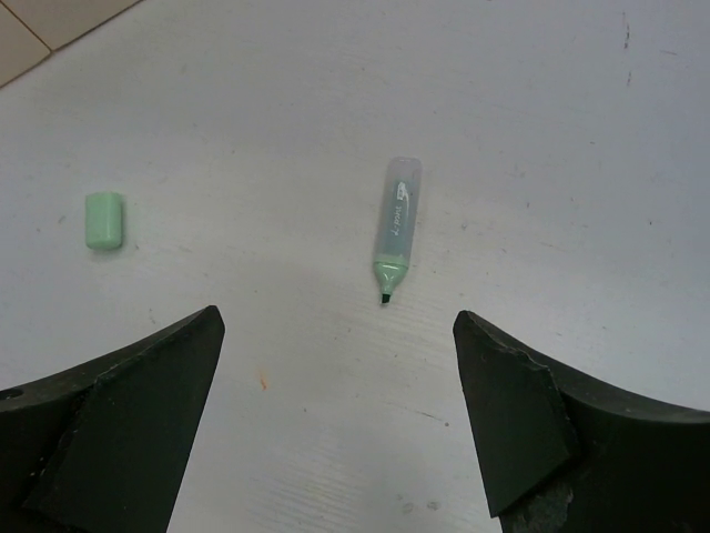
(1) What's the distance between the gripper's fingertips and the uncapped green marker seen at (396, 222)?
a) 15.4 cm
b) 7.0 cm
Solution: a) 15.4 cm
